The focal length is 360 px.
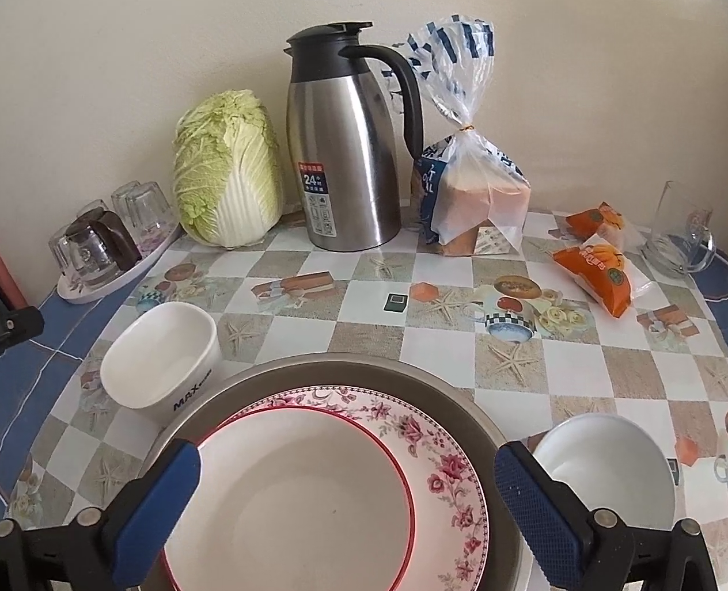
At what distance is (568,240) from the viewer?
423 mm

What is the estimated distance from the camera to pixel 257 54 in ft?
1.36

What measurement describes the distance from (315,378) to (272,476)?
0.07 meters

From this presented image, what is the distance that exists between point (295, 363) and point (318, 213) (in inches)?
9.09

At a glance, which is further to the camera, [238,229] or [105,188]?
[105,188]

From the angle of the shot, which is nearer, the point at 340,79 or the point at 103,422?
the point at 103,422

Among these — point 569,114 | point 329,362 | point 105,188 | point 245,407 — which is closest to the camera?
point 245,407

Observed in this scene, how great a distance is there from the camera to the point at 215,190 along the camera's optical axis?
38.3cm

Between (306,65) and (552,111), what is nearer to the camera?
(306,65)

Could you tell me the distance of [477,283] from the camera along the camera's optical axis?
0.37 m

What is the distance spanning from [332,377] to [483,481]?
0.384 ft

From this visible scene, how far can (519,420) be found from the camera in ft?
0.80

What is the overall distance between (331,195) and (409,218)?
14.0 centimetres

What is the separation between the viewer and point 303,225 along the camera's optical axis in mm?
510

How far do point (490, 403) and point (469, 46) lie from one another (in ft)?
1.08

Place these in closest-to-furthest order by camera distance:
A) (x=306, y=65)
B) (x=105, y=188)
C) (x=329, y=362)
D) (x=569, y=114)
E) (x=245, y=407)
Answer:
1. (x=245, y=407)
2. (x=329, y=362)
3. (x=306, y=65)
4. (x=569, y=114)
5. (x=105, y=188)

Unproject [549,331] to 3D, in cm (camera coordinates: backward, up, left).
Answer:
(-30.8, -3.0, -18.0)

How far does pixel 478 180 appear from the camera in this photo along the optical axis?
338 mm

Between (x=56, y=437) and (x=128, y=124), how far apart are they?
21.78 inches

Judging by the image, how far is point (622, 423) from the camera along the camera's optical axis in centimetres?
17.5

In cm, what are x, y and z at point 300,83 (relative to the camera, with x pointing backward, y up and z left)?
(-33.5, 23.6, 6.5)

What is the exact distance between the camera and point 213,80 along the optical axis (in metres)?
0.45

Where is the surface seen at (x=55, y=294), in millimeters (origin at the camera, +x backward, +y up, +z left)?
(-479, 23, 579)
